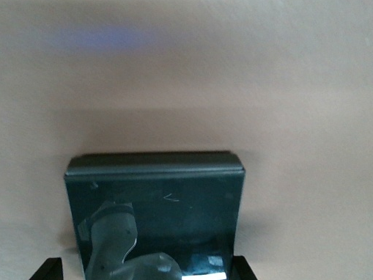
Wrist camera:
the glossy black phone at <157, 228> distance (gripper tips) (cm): 4.9
